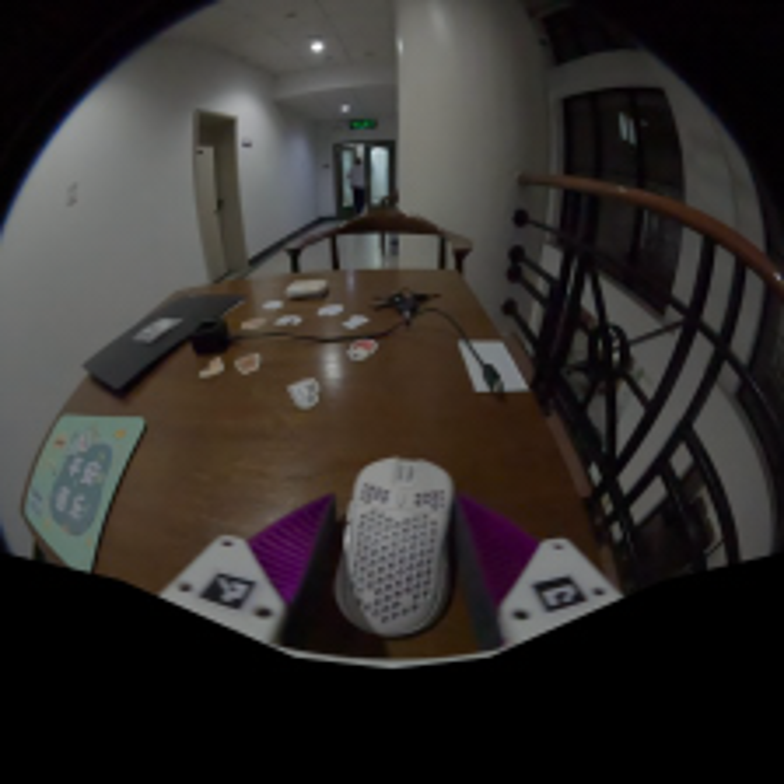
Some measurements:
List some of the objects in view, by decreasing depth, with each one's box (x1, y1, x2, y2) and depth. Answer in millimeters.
1. wooden chair: [287, 192, 472, 273]; 1139 mm
2. black laptop: [84, 294, 242, 396]; 400 mm
3. small paper sticker: [346, 340, 378, 360]; 366 mm
4. white paper card: [458, 340, 528, 392]; 363 mm
5. black power adapter: [189, 318, 231, 354]; 356 mm
6. small paper sticker: [234, 354, 262, 374]; 346 mm
7. small paper sticker: [200, 357, 224, 378]; 341 mm
8. black cable: [420, 308, 504, 392]; 304 mm

